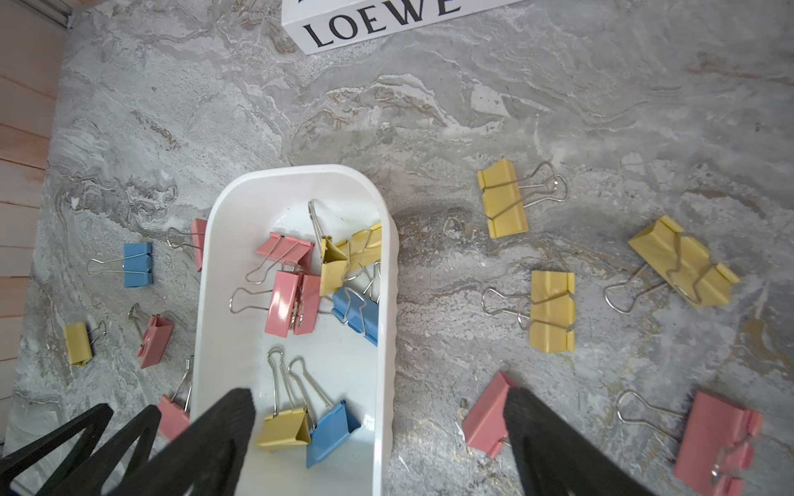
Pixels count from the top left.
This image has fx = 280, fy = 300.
1. If the glossy pink binder clip @ (484,424) were turned to face toward the blue clip @ (362,319), which way would it face in the image, left or right?
A. left
B. right
A
2. Putting the glossy pink binder clip @ (484,424) into the spot the blue clip @ (362,319) currently occupies means moving it which way in the image, right or left?
A. left
B. right
A
3. Suppose the wrist-camera picture is spun 180 degrees. Of the blue clip @ (362,319) or the glossy pink binder clip @ (484,424), which ends up closer to the image's bottom?
A. the glossy pink binder clip
B. the blue clip
B
